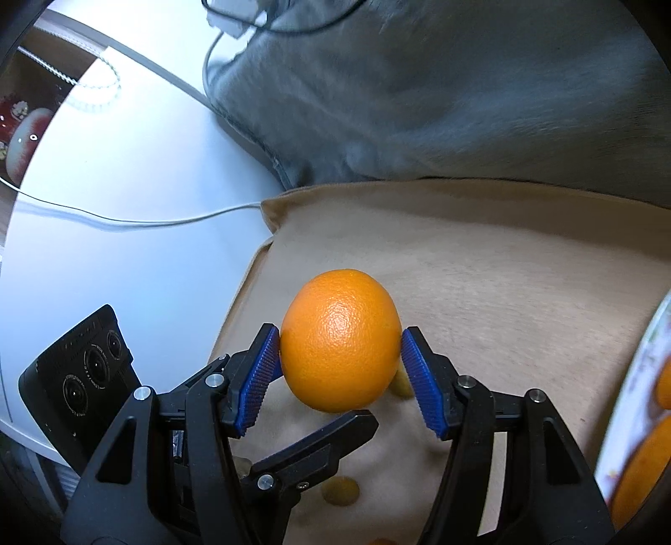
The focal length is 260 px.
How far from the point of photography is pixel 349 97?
152mm

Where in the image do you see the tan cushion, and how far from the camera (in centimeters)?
(503, 273), 14.6 centimeters

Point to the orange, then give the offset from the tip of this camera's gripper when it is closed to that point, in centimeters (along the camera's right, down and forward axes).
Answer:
[339, 356], offset (0.0, 0.1, -2.7)

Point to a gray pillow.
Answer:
(461,105)

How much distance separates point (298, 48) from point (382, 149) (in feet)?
0.335

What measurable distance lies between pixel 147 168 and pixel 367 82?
10.62 inches

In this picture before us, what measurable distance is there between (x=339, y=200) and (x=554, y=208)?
0.216 meters

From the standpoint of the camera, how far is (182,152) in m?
0.260

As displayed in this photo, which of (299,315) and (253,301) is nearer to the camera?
(299,315)

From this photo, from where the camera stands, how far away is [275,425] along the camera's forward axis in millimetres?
224

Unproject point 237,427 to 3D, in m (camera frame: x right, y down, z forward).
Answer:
(-0.029, 0.048, 0.061)

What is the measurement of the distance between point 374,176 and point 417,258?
92mm

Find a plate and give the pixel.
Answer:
(629,377)

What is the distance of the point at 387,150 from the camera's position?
185mm

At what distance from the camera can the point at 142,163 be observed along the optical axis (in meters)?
0.229

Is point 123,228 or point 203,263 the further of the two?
point 203,263

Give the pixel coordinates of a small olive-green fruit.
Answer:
(341, 491)

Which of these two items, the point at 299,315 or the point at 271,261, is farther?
the point at 271,261

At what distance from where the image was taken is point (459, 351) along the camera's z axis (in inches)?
5.87

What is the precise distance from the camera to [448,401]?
0.066m

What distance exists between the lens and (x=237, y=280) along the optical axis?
0.351 metres

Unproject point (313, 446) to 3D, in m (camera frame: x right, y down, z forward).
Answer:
(-0.009, 0.066, 0.077)
